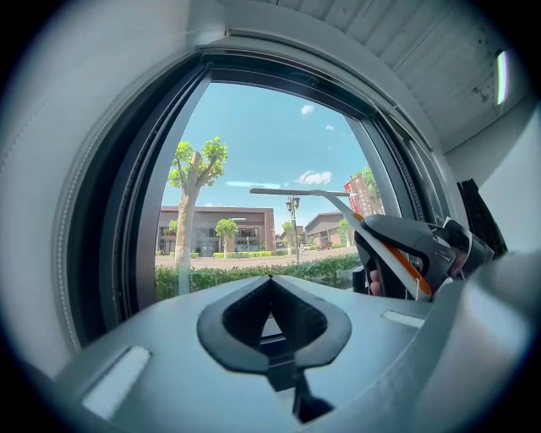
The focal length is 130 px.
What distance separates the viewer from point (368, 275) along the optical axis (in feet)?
0.386

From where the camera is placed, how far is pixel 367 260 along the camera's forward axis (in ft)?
0.383

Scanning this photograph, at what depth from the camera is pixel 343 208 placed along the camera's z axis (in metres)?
0.156

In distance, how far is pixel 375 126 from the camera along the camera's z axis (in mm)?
439

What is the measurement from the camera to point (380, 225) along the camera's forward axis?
0.104m

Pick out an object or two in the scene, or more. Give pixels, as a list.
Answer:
- squeegee (296, 194)

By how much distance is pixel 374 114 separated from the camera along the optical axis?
0.437 m

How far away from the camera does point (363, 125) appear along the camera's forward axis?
0.495m
